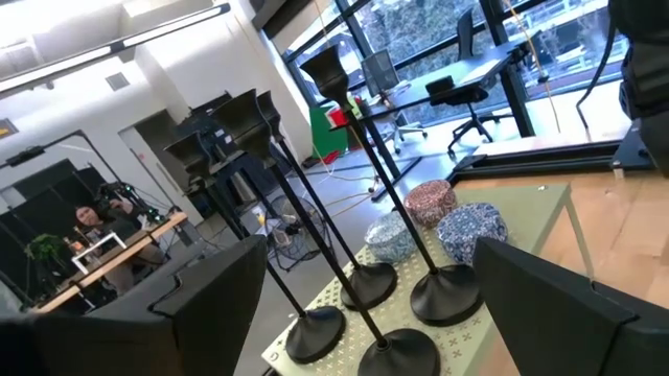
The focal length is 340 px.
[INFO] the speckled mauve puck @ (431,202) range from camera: 409mm.
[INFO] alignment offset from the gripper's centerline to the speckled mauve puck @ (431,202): 102mm right, then 96mm down.
